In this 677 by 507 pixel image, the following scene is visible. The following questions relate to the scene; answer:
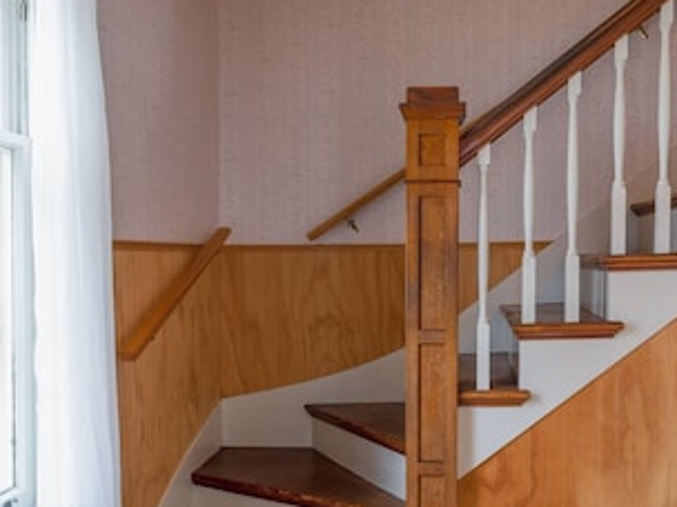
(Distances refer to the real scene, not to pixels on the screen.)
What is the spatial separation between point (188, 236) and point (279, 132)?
73cm

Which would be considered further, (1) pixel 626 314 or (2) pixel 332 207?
(2) pixel 332 207

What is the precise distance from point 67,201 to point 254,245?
180cm

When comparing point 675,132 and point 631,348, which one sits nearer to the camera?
point 631,348

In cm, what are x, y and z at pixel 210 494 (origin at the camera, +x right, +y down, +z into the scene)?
(-46, 87, 321)

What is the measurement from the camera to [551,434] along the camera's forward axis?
2696 millimetres

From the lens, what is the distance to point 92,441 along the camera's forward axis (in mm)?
2082

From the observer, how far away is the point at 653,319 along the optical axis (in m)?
2.68

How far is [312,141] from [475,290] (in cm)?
92

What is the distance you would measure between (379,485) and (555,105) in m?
1.70

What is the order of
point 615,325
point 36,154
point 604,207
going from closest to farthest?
point 36,154 < point 615,325 < point 604,207

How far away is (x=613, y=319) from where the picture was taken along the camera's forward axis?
2701mm

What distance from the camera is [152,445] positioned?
288 centimetres

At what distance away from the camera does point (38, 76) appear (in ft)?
6.78

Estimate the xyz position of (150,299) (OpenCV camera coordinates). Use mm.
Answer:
(-608, 150, 2932)

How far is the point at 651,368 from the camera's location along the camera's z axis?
2682 mm

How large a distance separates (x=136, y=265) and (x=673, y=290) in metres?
1.61

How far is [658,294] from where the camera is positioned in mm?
2679

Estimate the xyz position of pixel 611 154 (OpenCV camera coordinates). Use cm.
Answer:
(110, -39, 373)

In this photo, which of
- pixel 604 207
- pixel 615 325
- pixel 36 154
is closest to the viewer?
pixel 36 154

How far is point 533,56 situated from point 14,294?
2448 millimetres

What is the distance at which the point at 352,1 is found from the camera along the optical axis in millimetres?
3857

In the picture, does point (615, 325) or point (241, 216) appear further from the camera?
point (241, 216)
